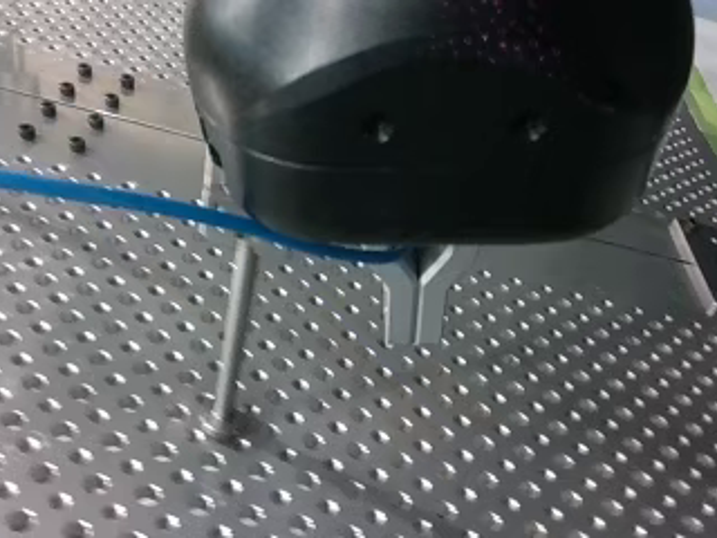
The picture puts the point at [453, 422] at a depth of 33 centimetres.
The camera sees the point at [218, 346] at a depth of 33 centimetres.
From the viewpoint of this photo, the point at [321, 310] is 36 centimetres away.
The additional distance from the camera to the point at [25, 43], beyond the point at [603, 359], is 11 centimetres.
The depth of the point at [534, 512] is 30 centimetres.
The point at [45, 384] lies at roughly 29 centimetres from the camera.
